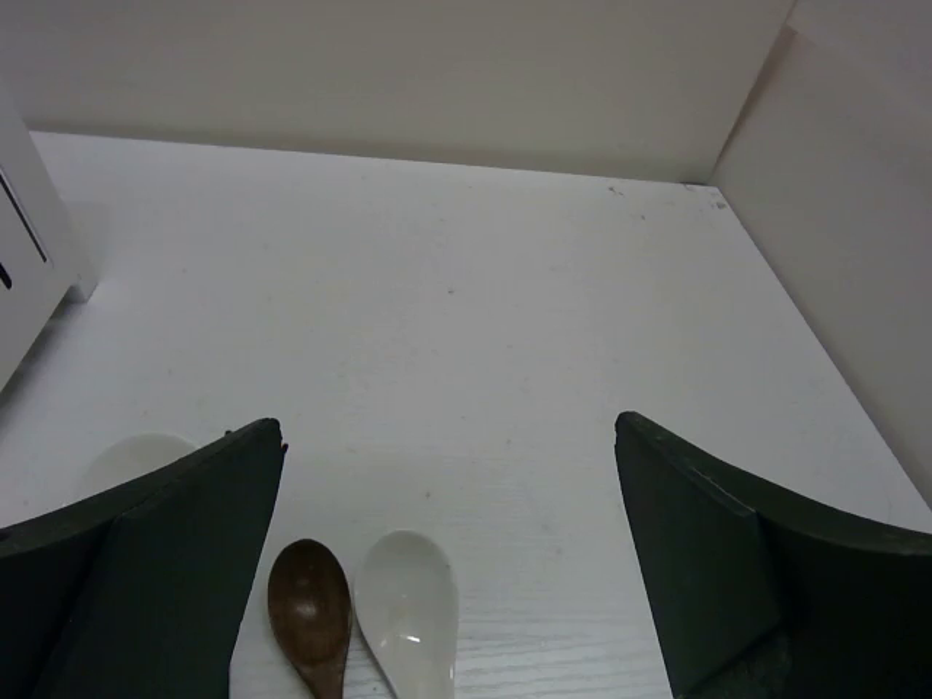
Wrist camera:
**Is the brown spoon at pixel [309, 590] at a distance of less than 6 centimeters from the tips of the gripper fingers? Return JSON.**
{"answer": false}

**How far the fingers are from the white spoon at pixel [405, 600]? Answer in cm. Roughly is fine. Return JSON.**
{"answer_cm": 14}

